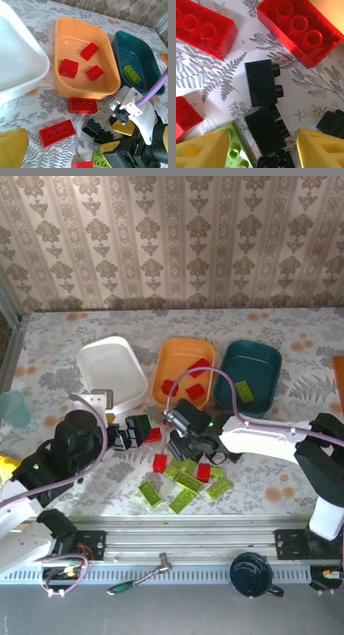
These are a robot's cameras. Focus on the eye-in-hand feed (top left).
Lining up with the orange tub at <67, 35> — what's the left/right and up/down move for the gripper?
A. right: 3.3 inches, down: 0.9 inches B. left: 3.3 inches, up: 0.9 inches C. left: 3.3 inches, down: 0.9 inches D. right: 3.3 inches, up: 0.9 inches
B

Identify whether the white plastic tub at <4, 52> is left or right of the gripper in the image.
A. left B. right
A

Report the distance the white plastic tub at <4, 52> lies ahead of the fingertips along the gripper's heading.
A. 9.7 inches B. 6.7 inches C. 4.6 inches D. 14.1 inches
A

